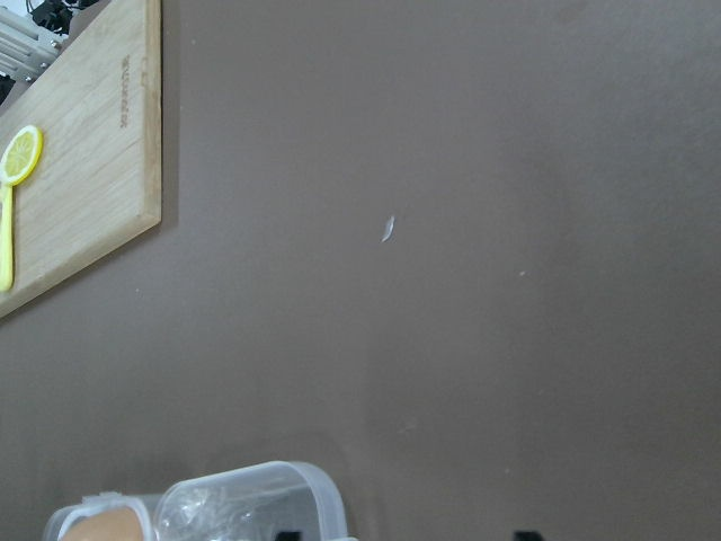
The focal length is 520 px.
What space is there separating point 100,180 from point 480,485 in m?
0.357

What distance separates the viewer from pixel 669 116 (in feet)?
0.617

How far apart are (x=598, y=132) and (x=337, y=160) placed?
0.435ft

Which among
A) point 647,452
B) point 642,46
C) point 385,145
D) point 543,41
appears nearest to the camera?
point 647,452

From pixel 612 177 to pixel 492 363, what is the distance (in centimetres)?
8.4

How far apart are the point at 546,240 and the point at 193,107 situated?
0.939 feet

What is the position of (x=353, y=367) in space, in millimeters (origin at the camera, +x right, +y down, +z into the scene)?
(-4, 47, 246)

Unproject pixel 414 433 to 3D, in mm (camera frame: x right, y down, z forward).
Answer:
(22, 70, 220)

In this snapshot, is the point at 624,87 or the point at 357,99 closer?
the point at 624,87

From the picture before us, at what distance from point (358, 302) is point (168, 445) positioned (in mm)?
159

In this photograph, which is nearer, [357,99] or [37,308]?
[357,99]

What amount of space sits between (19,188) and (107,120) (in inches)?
6.12

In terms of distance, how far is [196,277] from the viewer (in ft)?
1.099

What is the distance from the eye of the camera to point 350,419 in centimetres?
24.1

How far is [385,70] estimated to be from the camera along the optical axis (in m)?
0.276

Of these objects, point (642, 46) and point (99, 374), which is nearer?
point (642, 46)

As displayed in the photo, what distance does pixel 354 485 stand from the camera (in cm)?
23.2

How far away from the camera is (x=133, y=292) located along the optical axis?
0.376 metres

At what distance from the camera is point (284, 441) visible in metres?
0.261

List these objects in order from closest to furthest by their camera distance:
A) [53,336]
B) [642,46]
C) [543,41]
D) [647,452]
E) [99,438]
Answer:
[647,452], [642,46], [543,41], [99,438], [53,336]

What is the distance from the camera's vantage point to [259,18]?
35.7 centimetres

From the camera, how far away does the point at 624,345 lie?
18.0 cm

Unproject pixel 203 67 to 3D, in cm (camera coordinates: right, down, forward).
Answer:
(-11.8, -15.0, 38.7)
